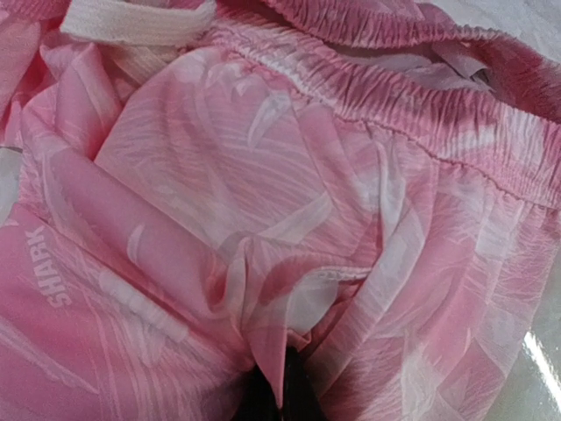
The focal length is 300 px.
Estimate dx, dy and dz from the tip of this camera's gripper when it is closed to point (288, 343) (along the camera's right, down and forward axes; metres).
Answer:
(0.003, -0.014, -0.014)

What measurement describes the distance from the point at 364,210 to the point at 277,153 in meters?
0.03

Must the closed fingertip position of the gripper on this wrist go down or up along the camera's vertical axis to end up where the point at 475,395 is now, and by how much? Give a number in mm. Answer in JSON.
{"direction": "down", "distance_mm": 21}

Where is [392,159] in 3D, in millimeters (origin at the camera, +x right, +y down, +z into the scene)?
(37, -15, 92)

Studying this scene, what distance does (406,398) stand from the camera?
0.231 ft

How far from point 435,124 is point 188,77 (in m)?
0.09

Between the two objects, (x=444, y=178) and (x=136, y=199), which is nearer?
(x=136, y=199)

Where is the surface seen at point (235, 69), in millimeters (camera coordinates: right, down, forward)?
(-15, -46, 94)

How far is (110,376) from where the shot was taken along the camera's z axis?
0.06 m

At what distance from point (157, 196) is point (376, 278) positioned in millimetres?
67

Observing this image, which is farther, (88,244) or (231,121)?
(231,121)

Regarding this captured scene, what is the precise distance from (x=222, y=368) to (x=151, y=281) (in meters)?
0.03

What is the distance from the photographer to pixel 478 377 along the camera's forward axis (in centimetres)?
8.3

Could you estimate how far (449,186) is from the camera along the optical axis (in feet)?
0.29

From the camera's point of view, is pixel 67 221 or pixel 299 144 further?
pixel 299 144

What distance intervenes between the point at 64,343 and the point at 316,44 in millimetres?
139

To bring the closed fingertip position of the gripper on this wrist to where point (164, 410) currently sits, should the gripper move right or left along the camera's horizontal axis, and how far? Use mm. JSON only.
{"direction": "left", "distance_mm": 31}

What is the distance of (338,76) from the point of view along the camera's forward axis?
10.7 cm

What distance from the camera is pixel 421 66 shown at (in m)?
0.12

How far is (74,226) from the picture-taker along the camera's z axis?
67 millimetres

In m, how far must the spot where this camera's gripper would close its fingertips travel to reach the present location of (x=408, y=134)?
0.09

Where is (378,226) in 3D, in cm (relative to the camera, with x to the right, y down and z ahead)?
(3.1, 0.6, 8.9)

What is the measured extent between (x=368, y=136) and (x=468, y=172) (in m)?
0.04

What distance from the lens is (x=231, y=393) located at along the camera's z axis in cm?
6.7

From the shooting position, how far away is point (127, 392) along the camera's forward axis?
0.06 meters
